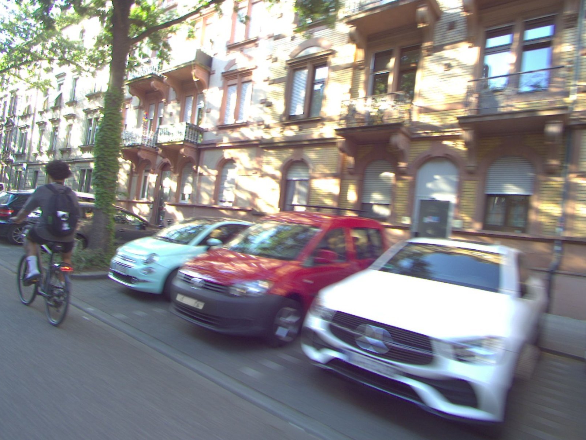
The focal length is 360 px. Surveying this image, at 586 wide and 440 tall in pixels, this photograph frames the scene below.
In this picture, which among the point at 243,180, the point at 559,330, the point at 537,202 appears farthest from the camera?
the point at 243,180

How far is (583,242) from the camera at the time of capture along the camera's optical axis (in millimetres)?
8352

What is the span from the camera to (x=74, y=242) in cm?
462

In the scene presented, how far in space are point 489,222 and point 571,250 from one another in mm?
2176

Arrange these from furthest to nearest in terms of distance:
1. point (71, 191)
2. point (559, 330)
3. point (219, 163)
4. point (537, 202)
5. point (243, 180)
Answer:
point (219, 163)
point (243, 180)
point (537, 202)
point (559, 330)
point (71, 191)

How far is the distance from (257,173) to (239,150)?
5.21 ft

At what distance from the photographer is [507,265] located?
4.02 meters

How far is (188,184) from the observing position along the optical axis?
18.5 meters

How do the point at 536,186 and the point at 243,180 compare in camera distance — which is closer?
the point at 536,186

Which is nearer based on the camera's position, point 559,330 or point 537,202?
point 559,330

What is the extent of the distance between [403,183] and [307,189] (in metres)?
3.96

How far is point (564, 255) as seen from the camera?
8574 millimetres

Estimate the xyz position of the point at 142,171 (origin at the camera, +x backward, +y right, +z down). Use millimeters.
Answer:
(-21292, -8801, -2739)

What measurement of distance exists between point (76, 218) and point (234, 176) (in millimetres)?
11822

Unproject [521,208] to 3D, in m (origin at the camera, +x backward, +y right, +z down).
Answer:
(-9.78, 6.21, -0.31)

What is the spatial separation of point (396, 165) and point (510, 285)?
324 inches

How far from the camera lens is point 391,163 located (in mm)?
11791

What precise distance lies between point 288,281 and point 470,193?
25.1ft

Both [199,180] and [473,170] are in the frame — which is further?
[199,180]

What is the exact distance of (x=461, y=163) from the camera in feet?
34.1

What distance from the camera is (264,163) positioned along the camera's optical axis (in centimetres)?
1489

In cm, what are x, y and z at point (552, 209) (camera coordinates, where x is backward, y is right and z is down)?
(-896, 648, -24)

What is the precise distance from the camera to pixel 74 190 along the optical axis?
4.72 meters
